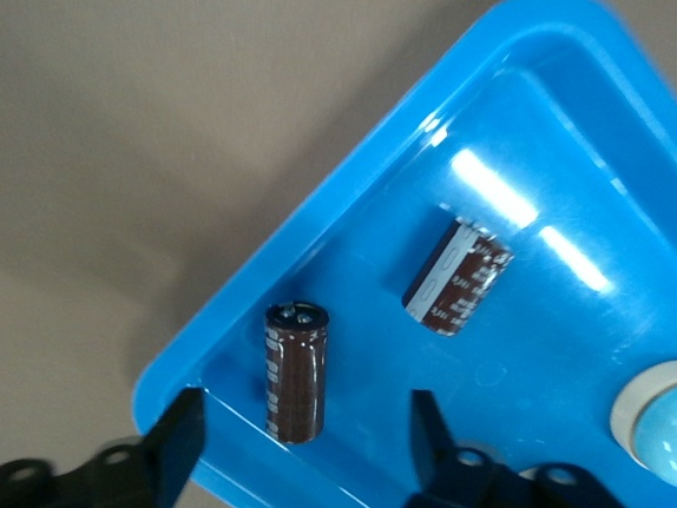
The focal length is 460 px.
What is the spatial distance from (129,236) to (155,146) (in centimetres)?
4.4

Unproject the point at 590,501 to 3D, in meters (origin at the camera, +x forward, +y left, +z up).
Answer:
(0.095, -0.052, -0.051)

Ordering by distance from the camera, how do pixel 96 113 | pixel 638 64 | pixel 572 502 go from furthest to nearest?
pixel 96 113 → pixel 638 64 → pixel 572 502

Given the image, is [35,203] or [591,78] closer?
[591,78]

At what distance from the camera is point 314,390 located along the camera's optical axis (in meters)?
0.210

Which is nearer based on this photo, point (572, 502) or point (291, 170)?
point (572, 502)

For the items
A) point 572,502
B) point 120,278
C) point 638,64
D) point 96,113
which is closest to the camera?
point 572,502

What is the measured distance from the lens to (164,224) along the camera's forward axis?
8.32 inches

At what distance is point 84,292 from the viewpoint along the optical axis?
0.221 metres

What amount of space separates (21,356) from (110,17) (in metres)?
0.171

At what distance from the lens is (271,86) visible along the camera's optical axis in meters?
0.194

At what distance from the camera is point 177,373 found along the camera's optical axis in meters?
0.199

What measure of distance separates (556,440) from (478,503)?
0.197 meters

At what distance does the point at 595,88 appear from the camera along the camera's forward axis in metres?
0.178

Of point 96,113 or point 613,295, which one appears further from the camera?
point 613,295

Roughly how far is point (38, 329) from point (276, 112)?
0.527ft

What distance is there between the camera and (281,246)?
0.182 metres

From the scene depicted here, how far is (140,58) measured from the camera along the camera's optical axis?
0.188 metres

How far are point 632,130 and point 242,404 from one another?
22.1 centimetres

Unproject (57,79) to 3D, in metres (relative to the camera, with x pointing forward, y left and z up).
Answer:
(0.189, 0.118, 0.073)

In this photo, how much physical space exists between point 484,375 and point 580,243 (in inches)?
3.26

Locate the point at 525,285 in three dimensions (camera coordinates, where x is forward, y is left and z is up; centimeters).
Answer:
(22.6, -9.2, -1.6)

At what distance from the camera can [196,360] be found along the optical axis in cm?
19.8
